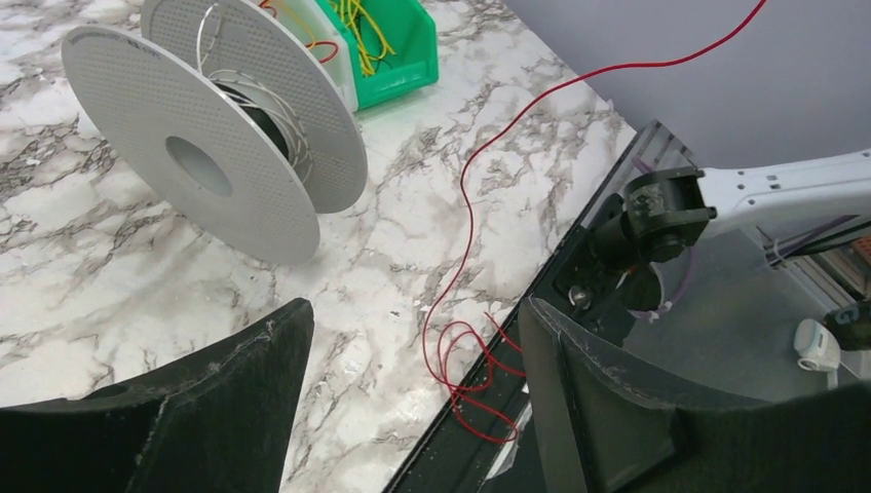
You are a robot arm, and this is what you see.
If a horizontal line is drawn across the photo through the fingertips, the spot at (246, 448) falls below it.
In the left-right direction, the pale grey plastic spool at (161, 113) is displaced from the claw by 16.4cm to the left.
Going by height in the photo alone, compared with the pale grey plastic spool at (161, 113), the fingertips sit lower.
